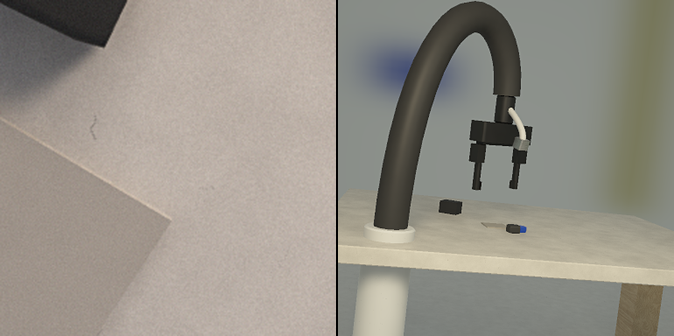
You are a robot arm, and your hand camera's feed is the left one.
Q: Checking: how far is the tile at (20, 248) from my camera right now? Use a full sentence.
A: From where the picture was taken, the tile at (20, 248) is about 18.5 cm away.
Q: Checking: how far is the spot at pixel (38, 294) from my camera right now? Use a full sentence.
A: From where the picture was taken, the spot at pixel (38, 294) is about 18.8 cm away.
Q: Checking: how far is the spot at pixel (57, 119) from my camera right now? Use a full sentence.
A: From where the picture was taken, the spot at pixel (57, 119) is about 18.1 cm away.
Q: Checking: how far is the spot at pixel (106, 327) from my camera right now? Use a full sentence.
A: From where the picture was taken, the spot at pixel (106, 327) is about 19.4 cm away.
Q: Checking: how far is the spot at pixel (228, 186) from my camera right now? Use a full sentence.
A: From where the picture was taken, the spot at pixel (228, 186) is about 18.7 cm away.
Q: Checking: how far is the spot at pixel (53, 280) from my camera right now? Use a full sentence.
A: From where the picture was taken, the spot at pixel (53, 280) is about 18.7 cm away.
